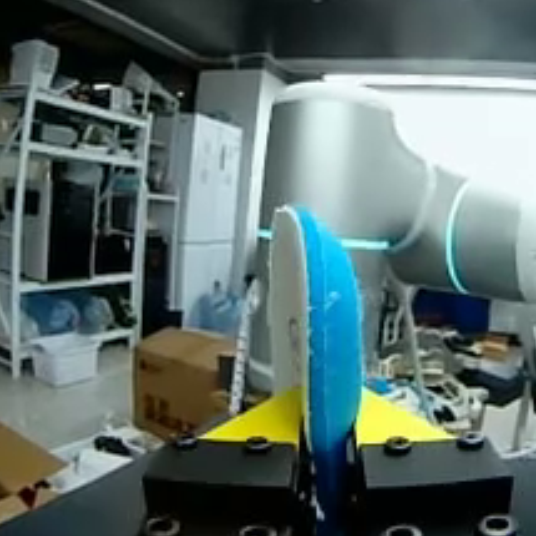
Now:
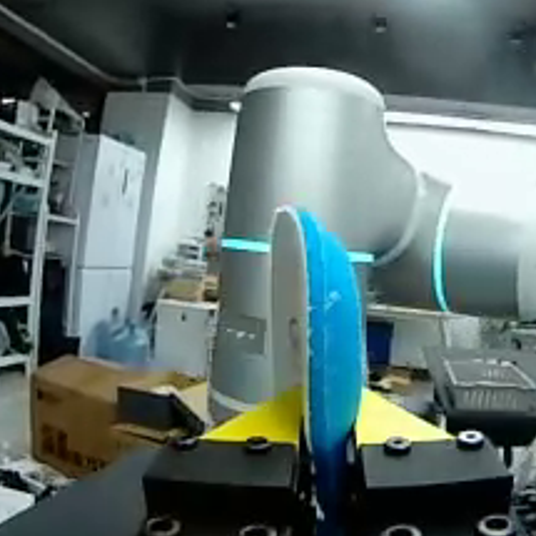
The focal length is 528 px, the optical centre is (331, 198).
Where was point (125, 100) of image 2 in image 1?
[218, 79]
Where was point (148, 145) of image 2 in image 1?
[243, 121]
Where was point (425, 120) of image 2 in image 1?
[512, 84]
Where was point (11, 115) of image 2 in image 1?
[105, 101]
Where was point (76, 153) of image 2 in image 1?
[172, 132]
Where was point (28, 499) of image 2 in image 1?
[125, 463]
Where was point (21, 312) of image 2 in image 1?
[124, 289]
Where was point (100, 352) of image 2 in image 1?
[203, 324]
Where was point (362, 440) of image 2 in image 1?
on the gripper
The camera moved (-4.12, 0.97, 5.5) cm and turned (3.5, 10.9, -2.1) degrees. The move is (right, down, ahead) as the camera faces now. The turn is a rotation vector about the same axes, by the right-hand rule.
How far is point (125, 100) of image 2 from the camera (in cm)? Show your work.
In image 1: (218, 79)
Lens distortion: too large to triangulate
Estimated depth ~ 497.1 cm
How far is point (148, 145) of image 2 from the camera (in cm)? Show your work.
In image 1: (243, 121)
Lens distortion: too large to triangulate
Estimated depth ~ 484.9 cm
